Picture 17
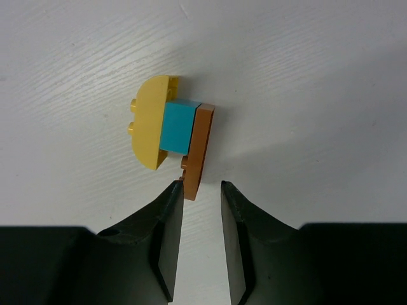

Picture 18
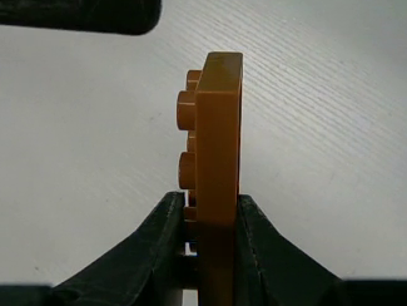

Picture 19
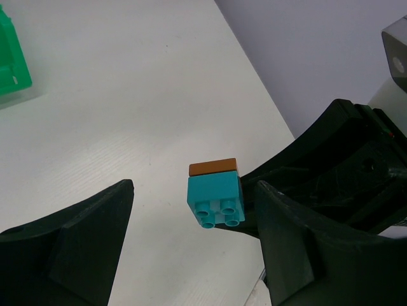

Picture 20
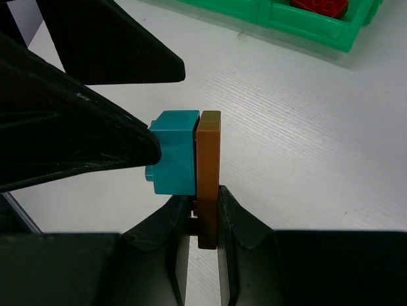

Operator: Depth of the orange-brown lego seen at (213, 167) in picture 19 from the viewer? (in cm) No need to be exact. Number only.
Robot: 16
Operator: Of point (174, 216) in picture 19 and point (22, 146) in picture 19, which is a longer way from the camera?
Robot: point (174, 216) in picture 19
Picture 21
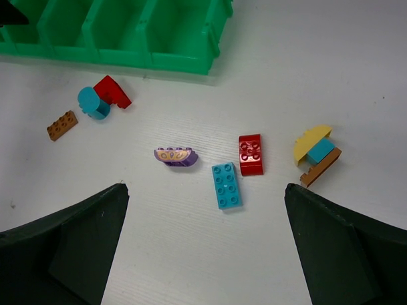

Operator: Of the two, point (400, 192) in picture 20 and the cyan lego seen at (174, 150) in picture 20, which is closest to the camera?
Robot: cyan lego seen at (174, 150) in picture 20
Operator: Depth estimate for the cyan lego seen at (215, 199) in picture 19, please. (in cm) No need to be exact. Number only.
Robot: 15
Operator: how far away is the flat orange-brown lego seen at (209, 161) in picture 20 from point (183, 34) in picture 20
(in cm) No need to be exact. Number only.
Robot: 36
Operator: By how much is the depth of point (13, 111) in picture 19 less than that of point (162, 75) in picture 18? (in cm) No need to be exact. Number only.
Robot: 9
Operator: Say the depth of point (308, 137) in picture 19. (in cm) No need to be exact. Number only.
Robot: 17
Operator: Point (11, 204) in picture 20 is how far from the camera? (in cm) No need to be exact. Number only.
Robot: 49
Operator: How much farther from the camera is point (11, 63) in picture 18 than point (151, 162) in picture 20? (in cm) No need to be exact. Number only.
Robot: 32
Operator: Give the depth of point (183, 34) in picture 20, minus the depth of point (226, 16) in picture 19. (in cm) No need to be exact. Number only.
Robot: -21
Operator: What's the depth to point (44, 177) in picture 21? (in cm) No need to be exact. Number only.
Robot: 50
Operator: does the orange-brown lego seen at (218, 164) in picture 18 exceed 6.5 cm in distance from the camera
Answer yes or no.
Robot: yes
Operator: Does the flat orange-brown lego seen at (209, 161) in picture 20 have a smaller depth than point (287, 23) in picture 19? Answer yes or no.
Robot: yes
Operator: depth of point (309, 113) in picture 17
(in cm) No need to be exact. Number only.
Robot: 17
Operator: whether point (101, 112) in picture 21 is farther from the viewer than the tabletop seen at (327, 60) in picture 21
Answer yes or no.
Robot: yes
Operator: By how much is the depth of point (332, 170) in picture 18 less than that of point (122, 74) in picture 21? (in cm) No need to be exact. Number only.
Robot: 20
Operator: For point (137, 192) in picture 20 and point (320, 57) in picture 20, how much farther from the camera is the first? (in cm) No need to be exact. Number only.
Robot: 6
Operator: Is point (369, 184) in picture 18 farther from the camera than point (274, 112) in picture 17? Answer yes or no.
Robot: yes
